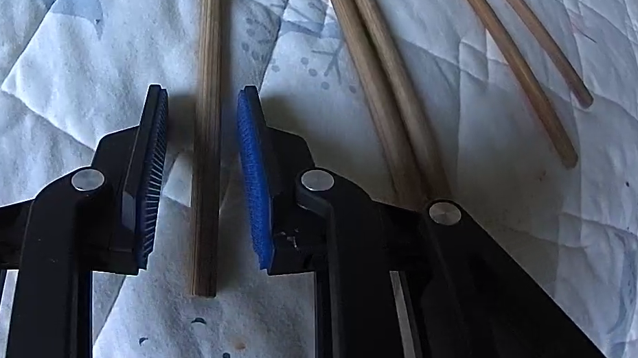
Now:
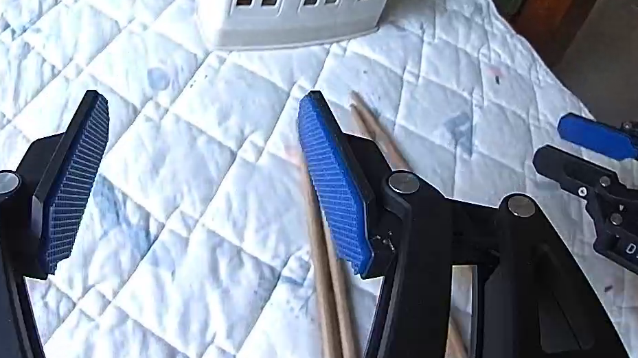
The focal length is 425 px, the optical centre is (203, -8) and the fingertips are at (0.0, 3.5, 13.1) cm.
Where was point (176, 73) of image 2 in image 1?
out of view
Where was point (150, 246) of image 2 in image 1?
out of view
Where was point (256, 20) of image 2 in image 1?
out of view
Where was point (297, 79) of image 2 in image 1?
out of view
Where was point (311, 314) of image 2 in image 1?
[348, 79]
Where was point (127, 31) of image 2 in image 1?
out of view
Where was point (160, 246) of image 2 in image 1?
out of view
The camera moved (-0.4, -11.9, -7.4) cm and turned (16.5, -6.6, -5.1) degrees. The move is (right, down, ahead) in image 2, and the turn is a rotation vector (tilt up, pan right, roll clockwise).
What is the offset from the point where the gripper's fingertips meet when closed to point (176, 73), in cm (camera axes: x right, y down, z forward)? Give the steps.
Same point in image 1: out of view, so can't triangulate
Depth by eye ≈ 35.0 cm
Right of the camera = (x - centre x) * depth / focal length = (176 - 203) * 35.0 / 425 = -2.2 cm
Down from the camera = (y - centre y) * depth / focal length = (73 - (-8)) * 35.0 / 425 = 6.7 cm
Offset = (right, down, depth) - fingertips = (-2.2, 6.7, 35.0) - (0.0, 3.5, 13.1) = (-2.2, 3.2, 21.9) cm
Would closing now pinch that exact spot? no
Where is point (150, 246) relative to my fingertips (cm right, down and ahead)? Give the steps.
Same point in image 1: out of view, so can't triangulate
Depth by eye ≈ 22.6 cm
Right of the camera ≈ -3.2 cm
Down from the camera ≈ 15.6 cm
Offset = (right, down, depth) - fingertips = (-3.2, 15.6, 22.6) - (0.0, 3.5, 13.1) = (-3.2, 12.1, 9.5) cm
Would closing now pinch that exact spot? no
